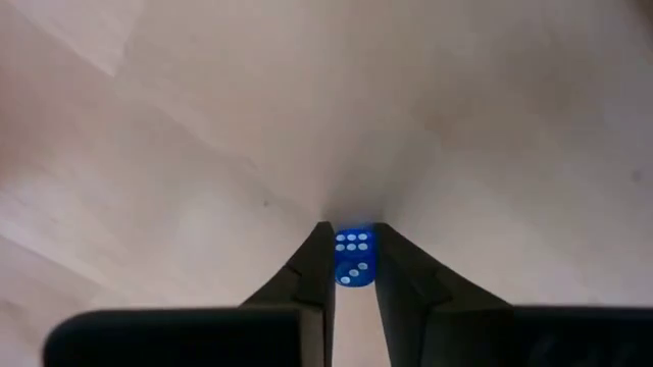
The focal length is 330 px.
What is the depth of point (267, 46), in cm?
8.1
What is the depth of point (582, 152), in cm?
8.7
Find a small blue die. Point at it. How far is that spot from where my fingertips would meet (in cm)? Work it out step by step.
Where the fingertips would meet: at (357, 238), depth ≈ 10.9 cm
Small blue die: at (354, 240), depth ≈ 10.1 cm
Forward = object depth − fingertip depth = 10.1 − 10.9 = -0.8 cm
Right of the fingertips ≈ -0.2 cm
Down from the fingertips ≈ -0.1 cm
Straight-line distance = √(forward² + right² + down²) = √((-0.8)² + (-0.2)² + (-0.1)²) = 0.8 cm
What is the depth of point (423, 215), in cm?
10.3
